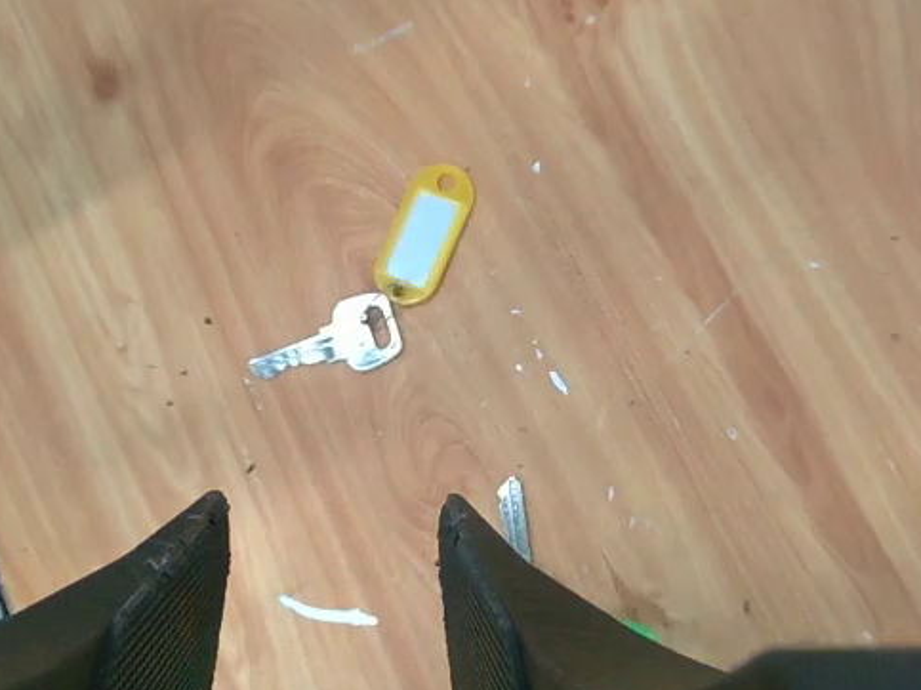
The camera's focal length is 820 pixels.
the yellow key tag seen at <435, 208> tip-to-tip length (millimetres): 49
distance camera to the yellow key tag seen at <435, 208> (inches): 10.6
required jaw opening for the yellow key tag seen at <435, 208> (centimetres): 2.0
